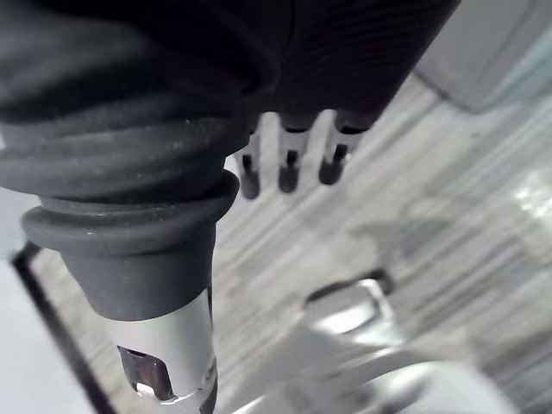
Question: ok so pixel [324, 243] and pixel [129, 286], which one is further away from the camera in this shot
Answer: Pixel [324, 243]

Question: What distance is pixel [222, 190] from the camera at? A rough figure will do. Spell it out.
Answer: Six centimetres

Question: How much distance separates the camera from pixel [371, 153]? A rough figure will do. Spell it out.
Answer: Fifty-three centimetres

